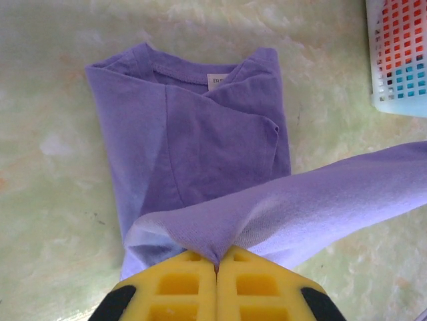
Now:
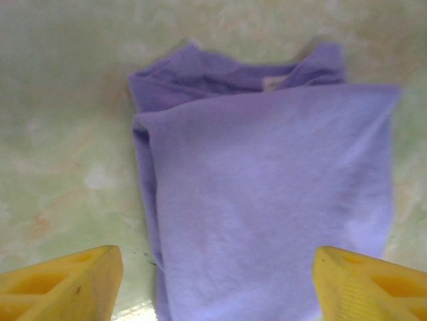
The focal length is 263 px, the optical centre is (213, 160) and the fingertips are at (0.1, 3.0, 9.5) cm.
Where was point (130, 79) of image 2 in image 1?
[87, 69]
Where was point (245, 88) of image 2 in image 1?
[191, 82]
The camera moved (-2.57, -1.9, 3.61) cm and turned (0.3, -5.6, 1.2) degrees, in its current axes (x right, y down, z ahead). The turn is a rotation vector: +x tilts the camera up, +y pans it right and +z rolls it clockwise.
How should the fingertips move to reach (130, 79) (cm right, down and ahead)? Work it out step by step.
In image 1: (87, 69)
Lens distortion: too large to triangulate
Depth by eye ≈ 16.9 cm
Right of the camera = (x − centre x) × depth ÷ focal length = (130 − 213) × 16.9 ÷ 263 = -5.3 cm
Down from the camera = (y − centre y) × depth ÷ focal length = (79 − 160) × 16.9 ÷ 263 = -5.2 cm
Offset = (right, down, depth) − fingertips = (-5.3, -5.2, 16.9) − (0.1, 3.0, 9.5) = (-5.4, -8.2, 7.4) cm
Between the fingers? no
